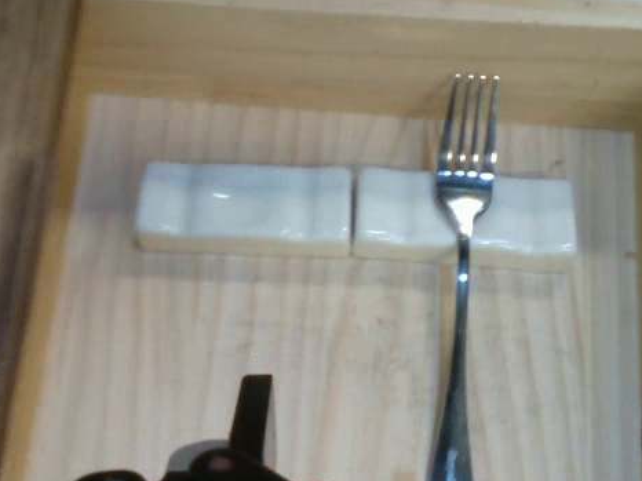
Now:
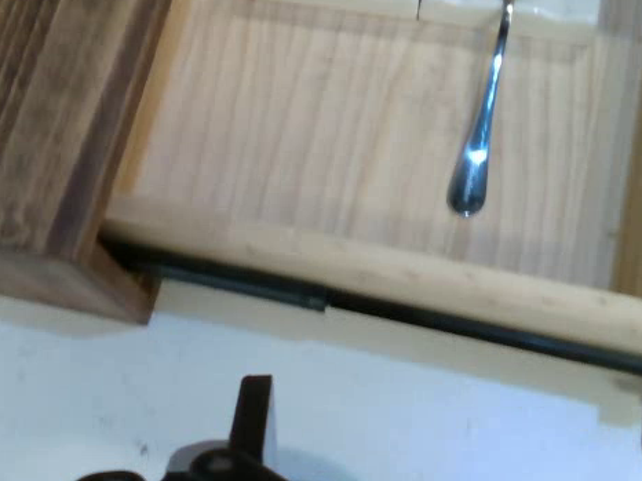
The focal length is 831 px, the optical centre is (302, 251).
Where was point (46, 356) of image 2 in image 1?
out of view
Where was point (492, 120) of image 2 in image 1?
[466, 388]
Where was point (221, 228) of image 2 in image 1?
out of view
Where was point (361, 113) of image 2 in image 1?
[299, 393]
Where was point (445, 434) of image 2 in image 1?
out of view
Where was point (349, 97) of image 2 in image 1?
[280, 371]
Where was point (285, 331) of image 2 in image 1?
out of view
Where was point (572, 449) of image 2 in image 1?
out of view
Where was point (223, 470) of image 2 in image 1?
on the gripper
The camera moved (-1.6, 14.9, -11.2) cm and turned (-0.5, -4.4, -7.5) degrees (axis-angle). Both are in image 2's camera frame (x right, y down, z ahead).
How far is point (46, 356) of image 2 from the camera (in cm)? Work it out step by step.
In image 1: out of view, so can't triangulate
Estimated depth: about 49.8 cm
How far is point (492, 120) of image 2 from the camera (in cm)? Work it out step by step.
In image 1: (466, 388)
Lens distortion: small
Without the rotation = (466, 388) rotated by (0.5, 4.4, 7.5) degrees = (514, 408)
Parallax in y = 408 - 120 = 288 px
Pixels from centre = 408 - 251 = 157 px
Depth = (focal length * move down - pixels from centre * move ahead) / parallax = (831 * 14.9 - 157 * (-11.2)) / 288 = (12381.9 - (-1758.4)) / 288 = 14140.3 / 288 = 49.1 cm
